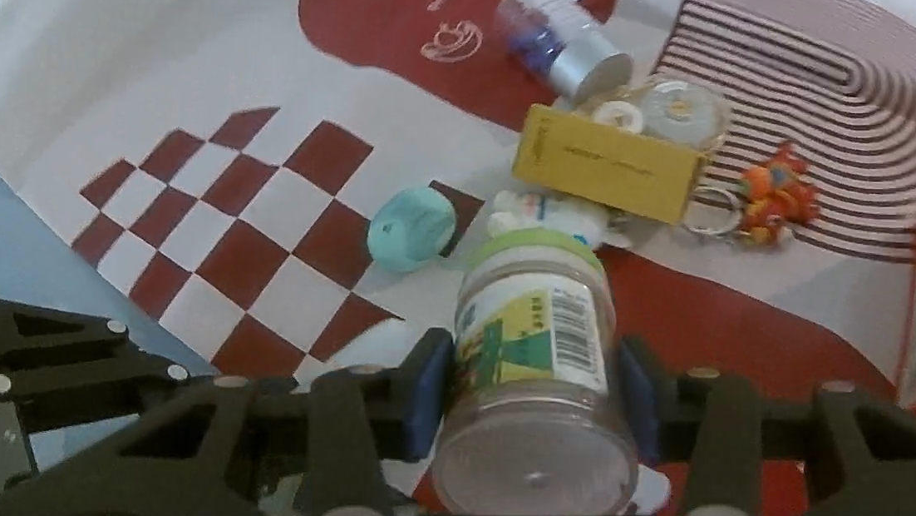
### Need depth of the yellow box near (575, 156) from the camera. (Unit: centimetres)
Approximately 24.3 cm

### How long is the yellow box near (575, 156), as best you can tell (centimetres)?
Approximately 7.0 cm

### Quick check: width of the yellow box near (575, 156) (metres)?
Approximately 0.030 m

